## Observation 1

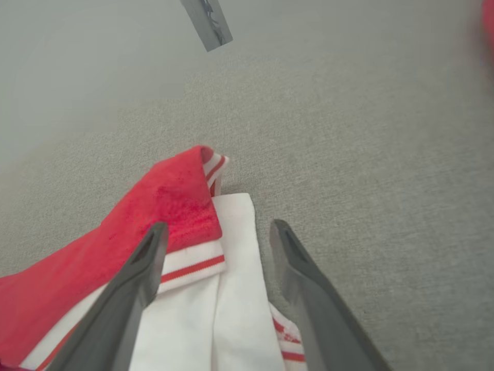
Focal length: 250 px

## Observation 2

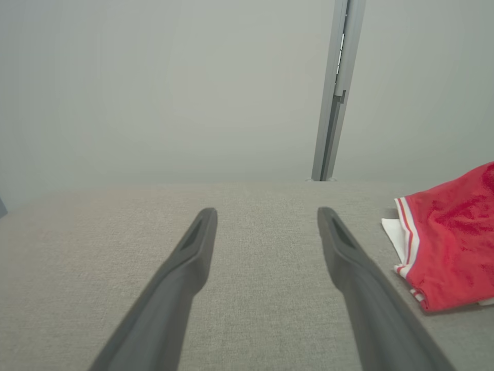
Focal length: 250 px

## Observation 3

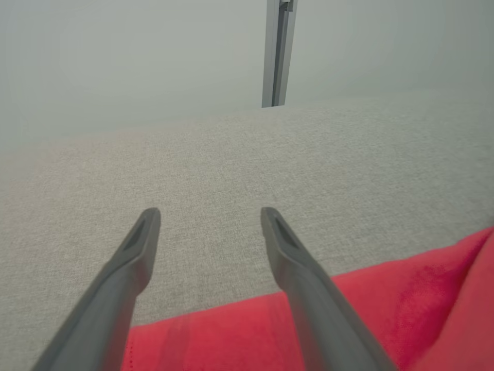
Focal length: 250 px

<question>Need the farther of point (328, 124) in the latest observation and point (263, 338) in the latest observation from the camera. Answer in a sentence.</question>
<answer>Point (328, 124) in the latest observation is further.</answer>
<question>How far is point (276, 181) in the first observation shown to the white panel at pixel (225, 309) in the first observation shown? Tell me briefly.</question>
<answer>Somewhere around 0.083 m.</answer>
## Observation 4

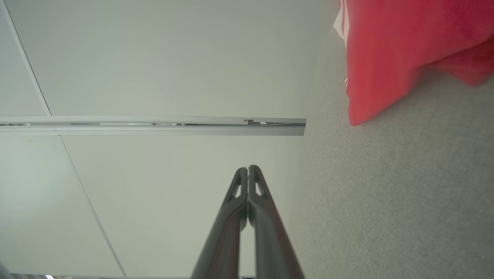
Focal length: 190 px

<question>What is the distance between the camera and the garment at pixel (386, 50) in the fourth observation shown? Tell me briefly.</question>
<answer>Somewhere near 0.155 m.</answer>
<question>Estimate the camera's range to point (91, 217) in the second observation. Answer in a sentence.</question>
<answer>It's about 0.356 m away.</answer>
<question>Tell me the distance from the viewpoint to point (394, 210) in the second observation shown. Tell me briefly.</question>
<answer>Around 0.353 m.</answer>
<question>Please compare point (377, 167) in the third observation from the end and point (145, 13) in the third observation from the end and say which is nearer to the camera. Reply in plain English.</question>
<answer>Looks like point (145, 13) in the third observation from the end.</answer>
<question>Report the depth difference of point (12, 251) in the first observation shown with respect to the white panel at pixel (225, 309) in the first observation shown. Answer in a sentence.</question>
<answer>Point (12, 251) in the first observation shown sits 0.118 m further back.</answer>
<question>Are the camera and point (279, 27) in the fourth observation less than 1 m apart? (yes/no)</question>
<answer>yes</answer>
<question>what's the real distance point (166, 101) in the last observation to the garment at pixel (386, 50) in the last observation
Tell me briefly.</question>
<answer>Around 0.692 m, point to point.</answer>
